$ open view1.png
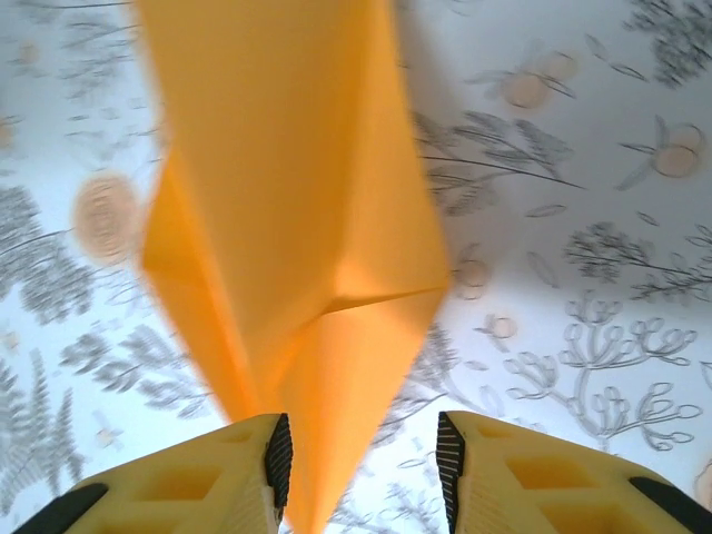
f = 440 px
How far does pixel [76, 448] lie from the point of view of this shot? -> About 214 mm.
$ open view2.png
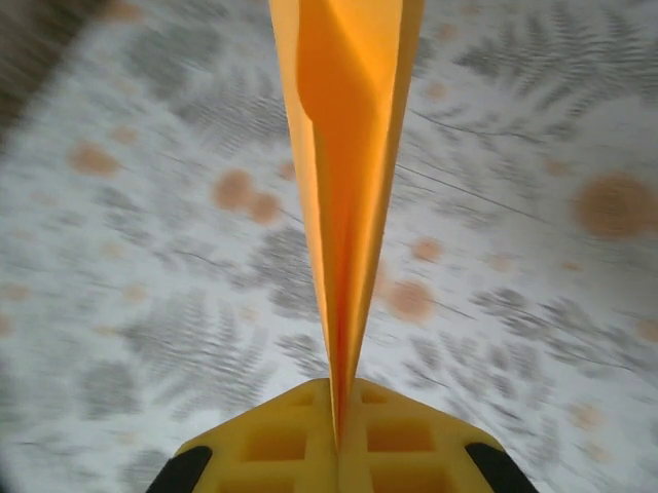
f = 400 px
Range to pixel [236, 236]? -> About 348 mm.
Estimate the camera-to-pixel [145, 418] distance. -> About 325 mm.
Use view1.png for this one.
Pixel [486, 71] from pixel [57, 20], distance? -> About 191 mm.
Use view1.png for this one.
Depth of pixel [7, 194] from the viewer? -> About 214 mm.
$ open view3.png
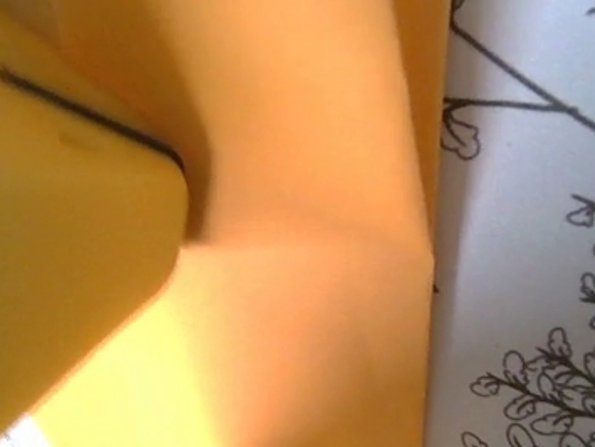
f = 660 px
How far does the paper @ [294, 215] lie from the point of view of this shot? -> About 71 mm.
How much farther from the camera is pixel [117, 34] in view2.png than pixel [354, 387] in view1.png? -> 355 mm.
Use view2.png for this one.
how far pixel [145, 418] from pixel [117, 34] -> About 472 mm.
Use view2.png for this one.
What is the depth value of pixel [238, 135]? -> About 384 mm.
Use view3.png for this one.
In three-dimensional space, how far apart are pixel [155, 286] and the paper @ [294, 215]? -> About 18 mm.
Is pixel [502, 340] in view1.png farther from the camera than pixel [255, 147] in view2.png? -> No.
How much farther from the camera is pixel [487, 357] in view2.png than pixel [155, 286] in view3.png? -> 179 mm.
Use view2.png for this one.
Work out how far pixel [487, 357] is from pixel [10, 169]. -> About 591 mm.
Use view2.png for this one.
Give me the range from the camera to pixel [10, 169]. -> About 505 mm.
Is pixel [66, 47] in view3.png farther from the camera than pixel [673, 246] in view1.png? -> No.
